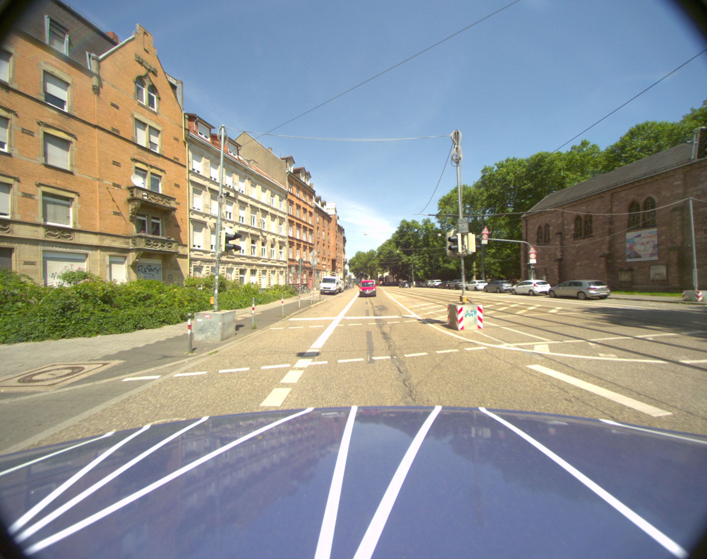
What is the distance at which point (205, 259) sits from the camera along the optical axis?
2328 cm

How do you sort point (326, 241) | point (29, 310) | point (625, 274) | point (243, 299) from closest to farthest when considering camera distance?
point (29, 310) < point (243, 299) < point (625, 274) < point (326, 241)

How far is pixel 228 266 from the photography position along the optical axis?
25846mm

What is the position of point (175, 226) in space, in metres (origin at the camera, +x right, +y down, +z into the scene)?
(-14.89, -4.57, 20.59)

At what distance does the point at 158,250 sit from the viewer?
18.3 m

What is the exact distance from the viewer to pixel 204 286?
52.6 ft

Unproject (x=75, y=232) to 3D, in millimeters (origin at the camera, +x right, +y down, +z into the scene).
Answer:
(-16867, -3004, 14964)

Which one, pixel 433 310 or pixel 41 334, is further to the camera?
pixel 433 310

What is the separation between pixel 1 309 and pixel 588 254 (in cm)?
3839

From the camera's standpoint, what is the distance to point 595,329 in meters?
7.84

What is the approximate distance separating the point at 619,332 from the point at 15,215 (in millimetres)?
26458

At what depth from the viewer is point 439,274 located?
62.6m

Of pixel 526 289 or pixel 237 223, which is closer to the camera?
pixel 526 289

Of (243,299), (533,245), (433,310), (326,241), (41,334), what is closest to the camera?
(41,334)

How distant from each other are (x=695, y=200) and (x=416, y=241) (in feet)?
184

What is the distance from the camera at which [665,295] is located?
58.4 ft

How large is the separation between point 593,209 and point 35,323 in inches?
1487

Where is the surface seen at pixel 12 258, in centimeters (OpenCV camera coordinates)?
(-1769, -124, 1285)

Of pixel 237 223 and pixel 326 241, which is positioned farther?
pixel 326 241

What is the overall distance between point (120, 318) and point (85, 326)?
30.3 inches

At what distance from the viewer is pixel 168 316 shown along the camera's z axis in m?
9.12

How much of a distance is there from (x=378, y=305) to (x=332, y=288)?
537 inches

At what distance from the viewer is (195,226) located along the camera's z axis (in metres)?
22.5
